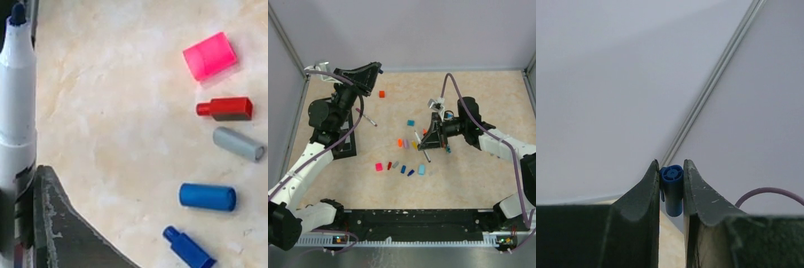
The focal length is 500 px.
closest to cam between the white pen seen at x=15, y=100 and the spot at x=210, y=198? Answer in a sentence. I'd say the white pen seen at x=15, y=100.
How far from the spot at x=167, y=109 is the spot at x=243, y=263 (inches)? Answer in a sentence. I get 4.7 in.
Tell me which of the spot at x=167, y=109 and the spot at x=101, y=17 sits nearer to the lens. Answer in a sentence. The spot at x=167, y=109 is in front.
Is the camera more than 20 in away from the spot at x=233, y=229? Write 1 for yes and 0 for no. 0
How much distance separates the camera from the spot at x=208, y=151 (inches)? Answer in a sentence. I'd estimate 13.4 in.
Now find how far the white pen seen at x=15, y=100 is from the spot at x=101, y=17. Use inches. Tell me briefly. About 14.0 in, straight-line.
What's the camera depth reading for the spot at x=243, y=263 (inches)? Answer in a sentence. I'd estimate 11.9 in.
